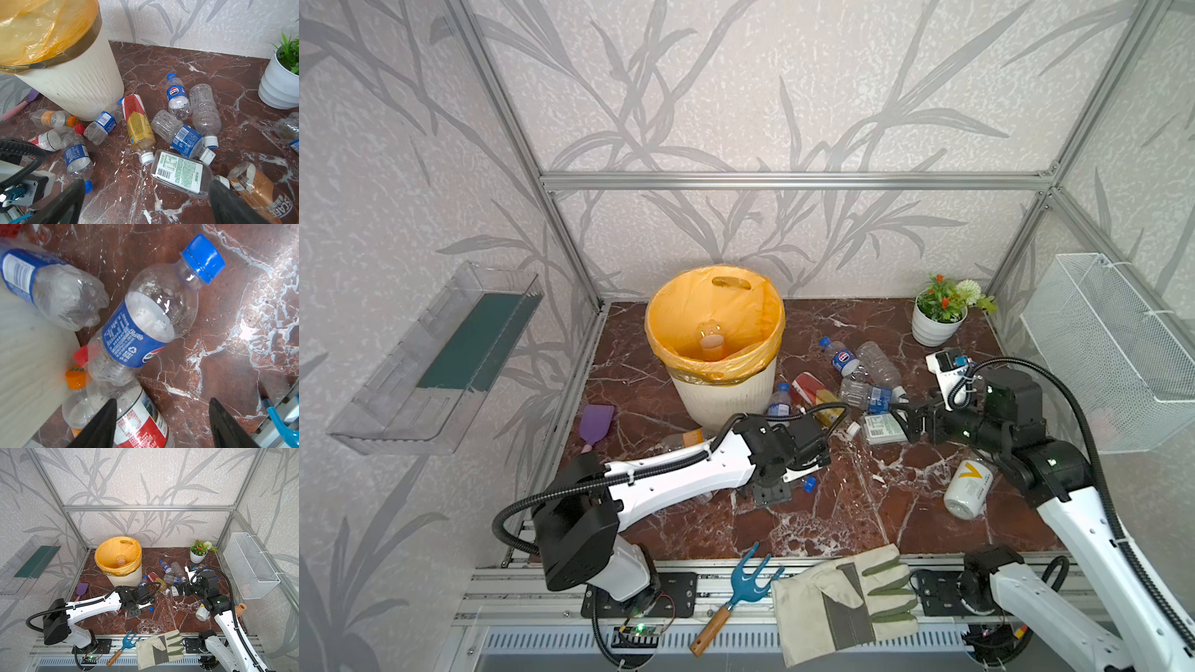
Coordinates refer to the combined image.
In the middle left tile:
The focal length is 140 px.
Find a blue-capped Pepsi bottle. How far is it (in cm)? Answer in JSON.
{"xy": [147, 323], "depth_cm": 10.8}
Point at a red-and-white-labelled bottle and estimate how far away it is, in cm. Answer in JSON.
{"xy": [143, 423], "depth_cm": 16.6}
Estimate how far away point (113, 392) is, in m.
0.166
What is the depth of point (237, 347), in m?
0.154
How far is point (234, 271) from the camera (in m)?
0.130
